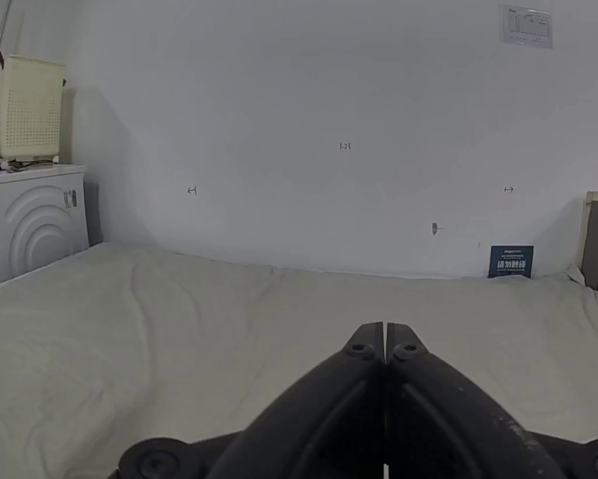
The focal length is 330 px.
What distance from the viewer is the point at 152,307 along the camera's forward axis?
0.880 metres

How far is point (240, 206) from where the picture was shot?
1.302m

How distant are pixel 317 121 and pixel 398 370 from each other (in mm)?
1149

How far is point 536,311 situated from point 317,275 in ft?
2.361

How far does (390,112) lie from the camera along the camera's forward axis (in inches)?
41.56

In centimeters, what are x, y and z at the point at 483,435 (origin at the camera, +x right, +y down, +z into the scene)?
(3.3, 4.1, 5.2)

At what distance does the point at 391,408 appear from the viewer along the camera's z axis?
8.9 centimetres

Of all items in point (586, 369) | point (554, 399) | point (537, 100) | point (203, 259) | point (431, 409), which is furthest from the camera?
point (203, 259)

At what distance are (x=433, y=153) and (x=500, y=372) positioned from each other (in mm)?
768

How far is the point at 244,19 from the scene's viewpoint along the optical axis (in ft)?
3.681

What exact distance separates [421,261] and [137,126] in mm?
1355

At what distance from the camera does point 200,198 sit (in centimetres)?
134.9

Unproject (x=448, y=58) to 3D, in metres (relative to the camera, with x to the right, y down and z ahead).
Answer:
(0.503, -0.633, 0.945)

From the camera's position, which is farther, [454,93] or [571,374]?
[454,93]

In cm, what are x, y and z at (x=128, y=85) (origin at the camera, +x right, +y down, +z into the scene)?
(-85.7, -66.5, 135.5)

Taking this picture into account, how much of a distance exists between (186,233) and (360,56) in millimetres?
1001

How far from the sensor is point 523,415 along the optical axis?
0.427 metres

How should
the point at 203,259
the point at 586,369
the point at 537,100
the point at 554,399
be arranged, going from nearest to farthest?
1. the point at 554,399
2. the point at 586,369
3. the point at 537,100
4. the point at 203,259

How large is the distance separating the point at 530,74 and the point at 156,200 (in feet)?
5.324

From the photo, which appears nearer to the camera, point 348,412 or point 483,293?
point 348,412

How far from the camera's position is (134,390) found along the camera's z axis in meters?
0.561

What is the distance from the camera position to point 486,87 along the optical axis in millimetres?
932

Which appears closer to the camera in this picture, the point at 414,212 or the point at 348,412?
the point at 348,412
